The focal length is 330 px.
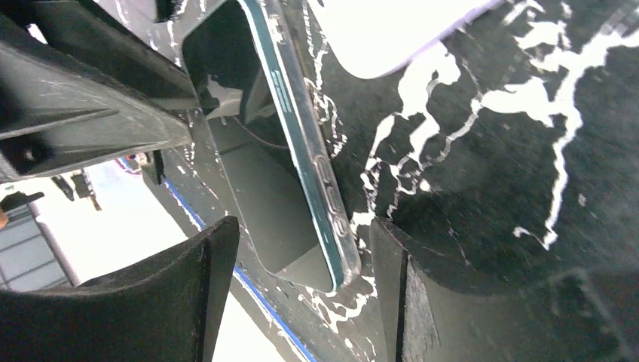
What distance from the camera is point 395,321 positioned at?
0.343 ft

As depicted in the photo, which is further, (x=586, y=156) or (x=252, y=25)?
(x=252, y=25)

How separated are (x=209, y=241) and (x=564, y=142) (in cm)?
11.1

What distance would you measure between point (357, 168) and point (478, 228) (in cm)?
5.5

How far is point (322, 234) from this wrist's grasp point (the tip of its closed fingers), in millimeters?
12

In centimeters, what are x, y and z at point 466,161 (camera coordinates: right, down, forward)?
(5.0, -0.8, 11.0)

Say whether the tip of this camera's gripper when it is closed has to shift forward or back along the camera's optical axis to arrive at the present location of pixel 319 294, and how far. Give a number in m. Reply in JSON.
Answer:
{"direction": "forward", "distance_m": 0.069}

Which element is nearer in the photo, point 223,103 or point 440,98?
point 440,98

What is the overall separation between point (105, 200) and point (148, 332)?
0.811 metres

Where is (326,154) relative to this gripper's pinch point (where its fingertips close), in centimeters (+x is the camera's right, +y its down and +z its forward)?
(1.1, -3.2, 0.5)

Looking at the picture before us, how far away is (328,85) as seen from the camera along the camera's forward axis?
0.455ft

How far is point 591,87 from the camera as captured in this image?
0.263 ft

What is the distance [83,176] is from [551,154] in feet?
3.346

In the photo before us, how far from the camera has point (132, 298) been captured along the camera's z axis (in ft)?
0.213

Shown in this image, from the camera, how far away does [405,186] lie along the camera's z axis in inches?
5.22

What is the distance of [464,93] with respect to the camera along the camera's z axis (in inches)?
4.01

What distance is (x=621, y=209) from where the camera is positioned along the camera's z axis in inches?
3.37

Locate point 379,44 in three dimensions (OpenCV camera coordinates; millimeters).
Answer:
(19, -46, 107)

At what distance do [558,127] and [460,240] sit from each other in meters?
0.053

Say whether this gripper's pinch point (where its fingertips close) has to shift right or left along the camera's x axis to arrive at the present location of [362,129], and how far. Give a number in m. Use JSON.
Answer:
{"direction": "right", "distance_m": 0.026}

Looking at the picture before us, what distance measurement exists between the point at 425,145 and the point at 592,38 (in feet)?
0.176

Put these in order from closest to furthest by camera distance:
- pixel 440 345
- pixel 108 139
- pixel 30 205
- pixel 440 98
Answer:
pixel 440 345 < pixel 440 98 < pixel 108 139 < pixel 30 205

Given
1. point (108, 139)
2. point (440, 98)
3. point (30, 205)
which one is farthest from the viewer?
point (30, 205)

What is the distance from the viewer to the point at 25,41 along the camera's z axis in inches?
5.13

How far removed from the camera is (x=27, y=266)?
6.495ft

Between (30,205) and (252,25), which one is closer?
(252,25)

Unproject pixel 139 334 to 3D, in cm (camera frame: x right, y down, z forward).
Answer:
(-3.7, 3.1, 6.7)
